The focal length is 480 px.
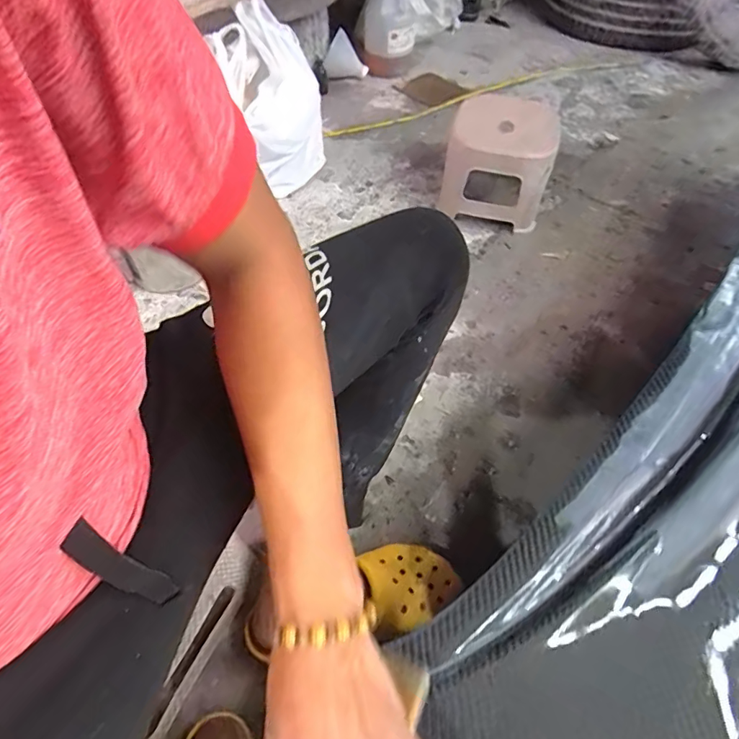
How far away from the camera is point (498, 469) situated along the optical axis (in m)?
0.75

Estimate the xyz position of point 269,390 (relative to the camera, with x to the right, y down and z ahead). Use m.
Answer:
(-0.064, 0.013, 0.308)

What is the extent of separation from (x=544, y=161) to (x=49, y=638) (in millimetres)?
1048

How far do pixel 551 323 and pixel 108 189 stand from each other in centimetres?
83.8

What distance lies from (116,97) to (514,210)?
0.95 metres

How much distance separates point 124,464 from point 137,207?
19.6 centimetres

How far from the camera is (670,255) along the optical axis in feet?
3.43

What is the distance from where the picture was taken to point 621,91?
159.8 centimetres

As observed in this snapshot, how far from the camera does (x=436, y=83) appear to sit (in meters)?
1.51

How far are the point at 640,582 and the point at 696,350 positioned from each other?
26.6cm

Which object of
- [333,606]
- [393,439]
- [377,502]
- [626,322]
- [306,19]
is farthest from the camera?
[306,19]

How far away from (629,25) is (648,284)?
1.25 metres

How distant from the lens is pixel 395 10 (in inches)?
56.22

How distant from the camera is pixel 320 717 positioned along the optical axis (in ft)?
0.89

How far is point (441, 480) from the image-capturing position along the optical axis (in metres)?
0.73

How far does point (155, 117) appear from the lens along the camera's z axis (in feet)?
0.71

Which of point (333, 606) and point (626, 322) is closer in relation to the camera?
point (333, 606)

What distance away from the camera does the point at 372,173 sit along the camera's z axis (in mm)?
1215

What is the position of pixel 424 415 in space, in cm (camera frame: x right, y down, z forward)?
(9.2, 7.7, 79.6)

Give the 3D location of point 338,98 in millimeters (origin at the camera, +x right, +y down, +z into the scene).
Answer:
(-95, -833, 1453)

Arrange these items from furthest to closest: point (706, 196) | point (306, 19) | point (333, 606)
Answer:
point (306, 19) → point (706, 196) → point (333, 606)

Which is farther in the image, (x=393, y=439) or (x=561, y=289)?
(x=561, y=289)

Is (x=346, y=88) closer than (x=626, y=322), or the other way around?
(x=626, y=322)
